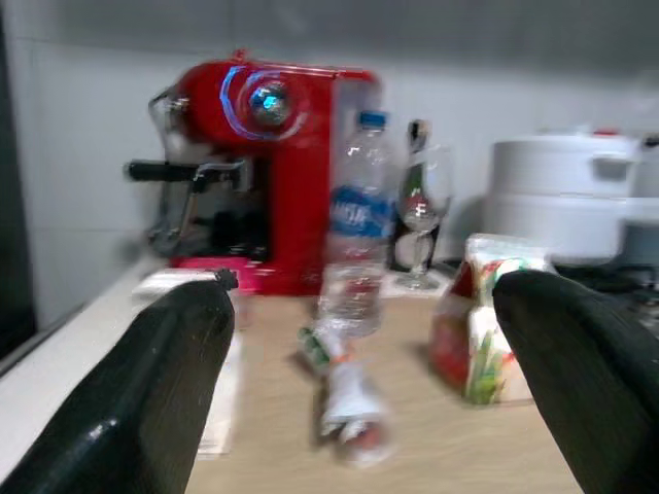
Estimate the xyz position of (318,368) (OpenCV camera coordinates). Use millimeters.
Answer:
(-10, 91, 313)

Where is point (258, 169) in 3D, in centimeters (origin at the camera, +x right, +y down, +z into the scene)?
(-9.6, -10.1, 54.9)

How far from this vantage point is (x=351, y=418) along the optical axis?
0.23 meters

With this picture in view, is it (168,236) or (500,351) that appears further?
(168,236)

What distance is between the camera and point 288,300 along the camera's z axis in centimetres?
50.3

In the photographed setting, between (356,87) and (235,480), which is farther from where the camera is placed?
(356,87)

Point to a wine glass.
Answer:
[422, 218]

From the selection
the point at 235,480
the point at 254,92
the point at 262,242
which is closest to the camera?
the point at 235,480

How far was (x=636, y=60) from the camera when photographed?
0.85m

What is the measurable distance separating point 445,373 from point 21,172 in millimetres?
638

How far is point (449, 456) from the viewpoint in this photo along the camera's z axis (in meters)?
0.24

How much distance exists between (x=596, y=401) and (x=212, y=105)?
18.70 inches

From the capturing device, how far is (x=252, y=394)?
293 mm

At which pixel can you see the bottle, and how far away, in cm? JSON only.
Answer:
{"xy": [356, 237], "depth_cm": 38.9}

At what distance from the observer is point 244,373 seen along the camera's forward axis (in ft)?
1.06

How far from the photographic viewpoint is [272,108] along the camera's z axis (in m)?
0.48

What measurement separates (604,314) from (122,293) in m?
0.54

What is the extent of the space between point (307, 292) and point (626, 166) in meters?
0.44

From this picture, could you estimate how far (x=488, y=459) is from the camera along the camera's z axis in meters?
0.24
